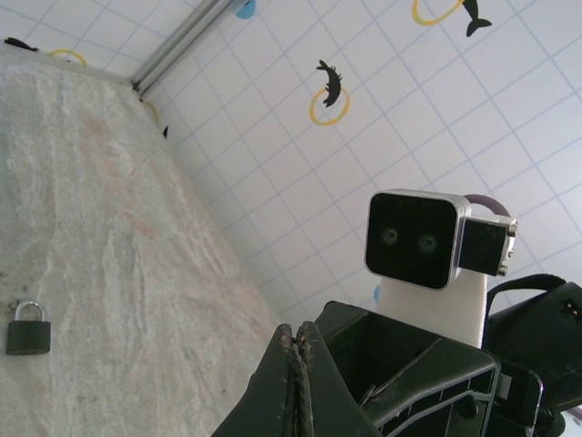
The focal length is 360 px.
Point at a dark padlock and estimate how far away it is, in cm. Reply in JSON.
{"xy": [27, 329], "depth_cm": 31.7}
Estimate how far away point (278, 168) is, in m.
0.719
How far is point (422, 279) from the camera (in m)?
0.160
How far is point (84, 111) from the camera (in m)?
0.554
